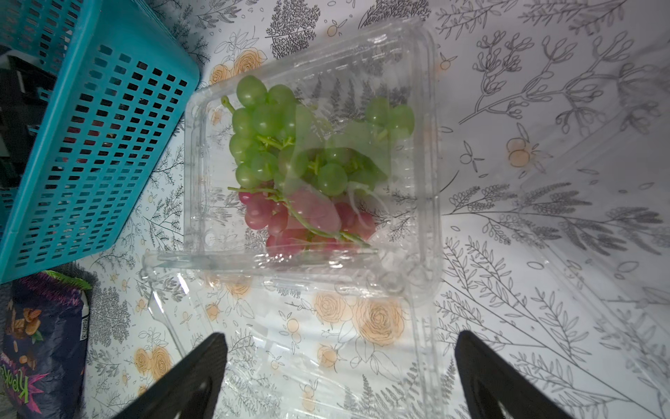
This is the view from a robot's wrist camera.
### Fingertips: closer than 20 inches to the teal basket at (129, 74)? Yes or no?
yes

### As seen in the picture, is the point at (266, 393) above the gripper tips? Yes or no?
no

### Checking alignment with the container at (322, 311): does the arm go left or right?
left

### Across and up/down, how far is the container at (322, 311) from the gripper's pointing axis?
left: 0.6 inches and down: 2.9 inches

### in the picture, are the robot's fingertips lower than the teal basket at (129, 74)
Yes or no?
yes

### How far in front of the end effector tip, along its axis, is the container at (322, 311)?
3.2 inches

